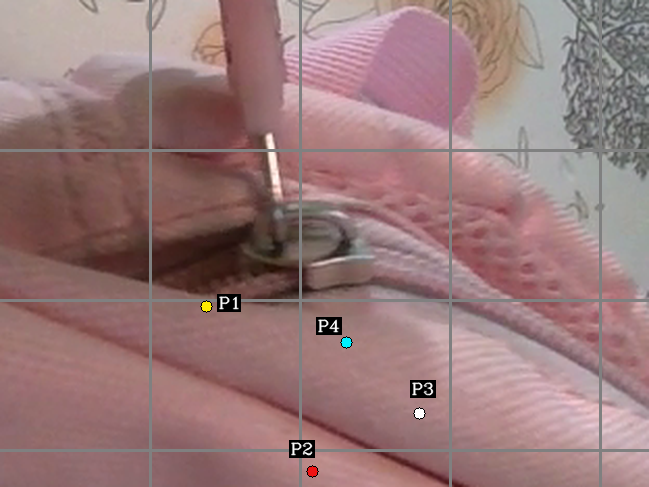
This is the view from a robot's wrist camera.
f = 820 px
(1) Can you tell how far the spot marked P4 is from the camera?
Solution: Approx. 7.5 centimetres
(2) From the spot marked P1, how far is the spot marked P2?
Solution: Approx. 1.7 centimetres
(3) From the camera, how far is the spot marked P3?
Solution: Approx. 7.5 centimetres
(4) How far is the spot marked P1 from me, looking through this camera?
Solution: Approx. 7.4 centimetres
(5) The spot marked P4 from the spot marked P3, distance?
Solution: Approx. 0.9 centimetres
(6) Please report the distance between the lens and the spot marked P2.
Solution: Approx. 7.2 centimetres
